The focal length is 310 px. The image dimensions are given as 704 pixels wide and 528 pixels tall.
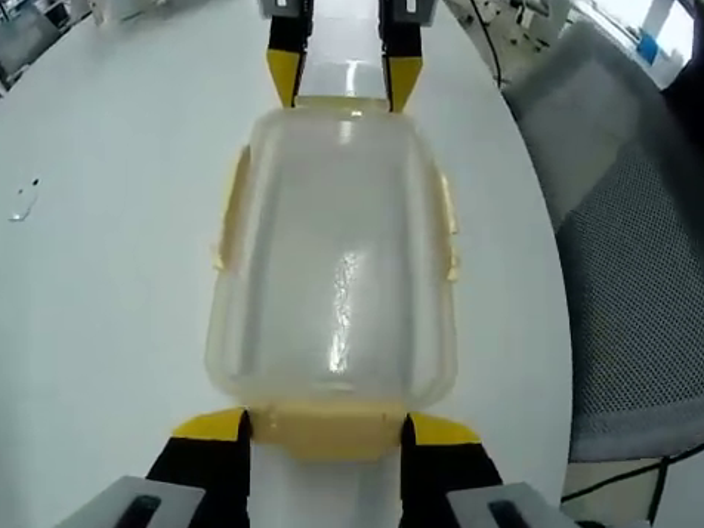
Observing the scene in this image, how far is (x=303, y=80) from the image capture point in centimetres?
30.9

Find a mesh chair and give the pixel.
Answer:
(644, 272)

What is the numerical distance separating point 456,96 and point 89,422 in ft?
1.602

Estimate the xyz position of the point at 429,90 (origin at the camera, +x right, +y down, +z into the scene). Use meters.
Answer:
(0.094, -0.203, 0.322)

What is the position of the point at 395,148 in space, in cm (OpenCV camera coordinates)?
(3.1, -7.9, 20.3)

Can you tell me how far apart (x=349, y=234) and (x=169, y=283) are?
13.8cm

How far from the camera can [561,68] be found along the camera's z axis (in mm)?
270

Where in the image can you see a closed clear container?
(333,272)

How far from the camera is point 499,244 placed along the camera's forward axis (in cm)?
24.3

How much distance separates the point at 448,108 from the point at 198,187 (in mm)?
273

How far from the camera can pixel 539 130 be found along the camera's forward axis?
1.057ft

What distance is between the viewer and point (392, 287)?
17.6 cm

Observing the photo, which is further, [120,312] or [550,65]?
[550,65]

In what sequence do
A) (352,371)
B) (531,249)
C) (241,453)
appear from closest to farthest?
(241,453) < (352,371) < (531,249)

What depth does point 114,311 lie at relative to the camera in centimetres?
19.0

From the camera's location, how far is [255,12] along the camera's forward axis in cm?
40.5

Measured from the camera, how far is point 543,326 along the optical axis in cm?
21.8

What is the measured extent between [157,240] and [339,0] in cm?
55.6

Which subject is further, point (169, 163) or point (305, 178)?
point (169, 163)
